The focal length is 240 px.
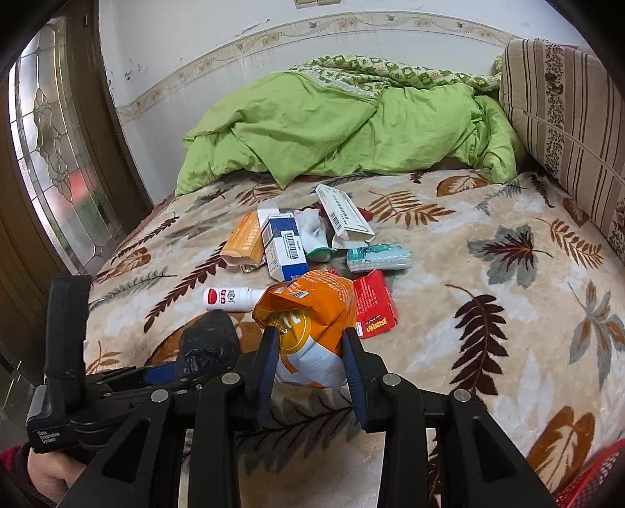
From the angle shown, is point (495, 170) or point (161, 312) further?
point (495, 170)

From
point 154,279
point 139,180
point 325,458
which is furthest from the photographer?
point 139,180

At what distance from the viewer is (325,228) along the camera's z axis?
32.3cm

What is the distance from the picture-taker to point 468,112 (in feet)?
1.39

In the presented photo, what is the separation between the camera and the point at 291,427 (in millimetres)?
160

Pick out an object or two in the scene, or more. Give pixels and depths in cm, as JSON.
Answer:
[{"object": "orange snack wrapper", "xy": [308, 324], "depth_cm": 11.8}]

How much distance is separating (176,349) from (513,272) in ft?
1.40

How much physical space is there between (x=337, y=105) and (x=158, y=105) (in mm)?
899

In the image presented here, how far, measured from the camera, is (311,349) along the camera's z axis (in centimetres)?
11.4

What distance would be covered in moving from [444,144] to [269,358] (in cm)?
62.6

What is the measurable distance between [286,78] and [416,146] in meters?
0.43

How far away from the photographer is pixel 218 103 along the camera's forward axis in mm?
634

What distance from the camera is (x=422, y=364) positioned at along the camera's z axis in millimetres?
178

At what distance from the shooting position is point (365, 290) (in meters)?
0.25

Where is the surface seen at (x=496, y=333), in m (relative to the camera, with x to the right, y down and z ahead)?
(0.182, 0.062, 0.173)

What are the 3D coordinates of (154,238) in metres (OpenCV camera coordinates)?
(-0.397, -0.080, 0.527)

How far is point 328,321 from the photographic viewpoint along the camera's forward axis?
4.70 inches

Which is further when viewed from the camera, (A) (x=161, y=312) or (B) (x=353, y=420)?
(A) (x=161, y=312)
